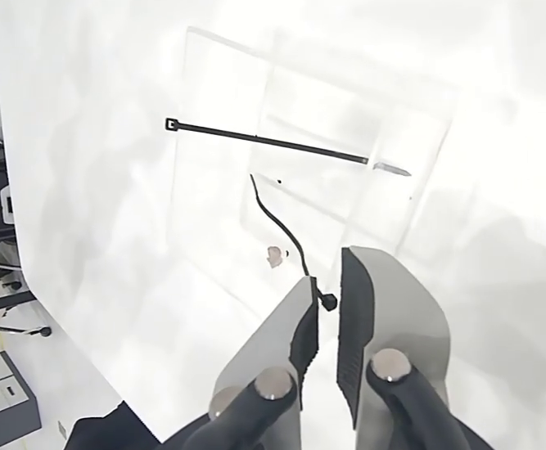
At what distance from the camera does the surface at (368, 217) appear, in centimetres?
16.4 cm
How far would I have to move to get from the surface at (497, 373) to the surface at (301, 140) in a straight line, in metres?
0.127 m
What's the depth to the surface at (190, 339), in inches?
11.4 in
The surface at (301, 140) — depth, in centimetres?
18.3 cm
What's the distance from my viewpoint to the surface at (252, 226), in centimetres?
21.9 cm
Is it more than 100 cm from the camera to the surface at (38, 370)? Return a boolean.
True
